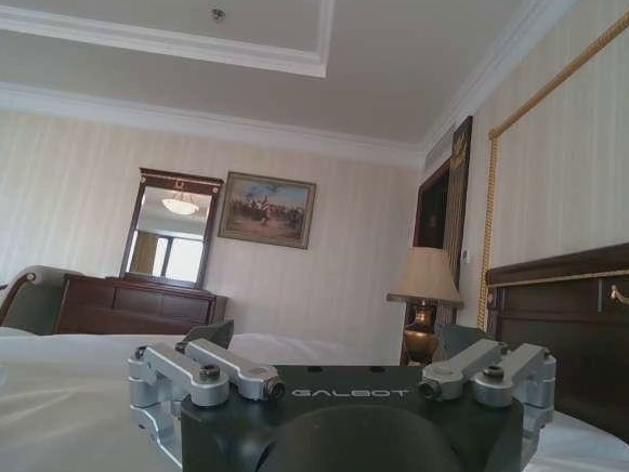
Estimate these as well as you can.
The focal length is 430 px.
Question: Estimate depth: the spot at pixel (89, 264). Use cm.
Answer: That's 355.5 centimeters.

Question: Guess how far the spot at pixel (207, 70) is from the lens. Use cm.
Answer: Looks like 304.4 centimeters.

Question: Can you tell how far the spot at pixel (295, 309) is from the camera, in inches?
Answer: The spot at pixel (295, 309) sits about 140.7 inches away.

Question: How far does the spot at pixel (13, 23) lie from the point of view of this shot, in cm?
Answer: About 282.5 centimeters from the camera.

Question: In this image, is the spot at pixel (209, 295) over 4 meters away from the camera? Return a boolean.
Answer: False

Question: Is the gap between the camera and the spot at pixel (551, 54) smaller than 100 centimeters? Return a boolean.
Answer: False

